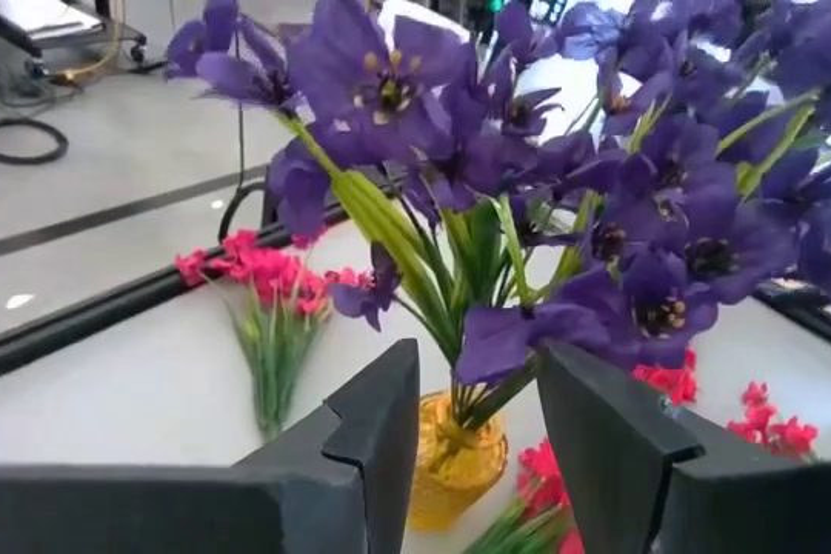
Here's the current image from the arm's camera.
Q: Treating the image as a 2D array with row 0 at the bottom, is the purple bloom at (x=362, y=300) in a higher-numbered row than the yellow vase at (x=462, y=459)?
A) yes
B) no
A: A) yes
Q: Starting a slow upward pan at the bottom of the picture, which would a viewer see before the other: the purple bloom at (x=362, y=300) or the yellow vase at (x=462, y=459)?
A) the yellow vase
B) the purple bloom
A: A) the yellow vase
